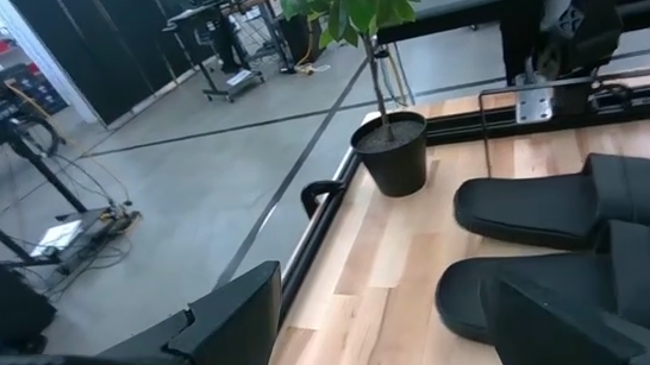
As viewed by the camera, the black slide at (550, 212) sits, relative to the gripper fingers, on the right.
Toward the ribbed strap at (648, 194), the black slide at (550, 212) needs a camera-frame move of 2.1 inches to the right, 0.6 inches up and 2.4 inches back.
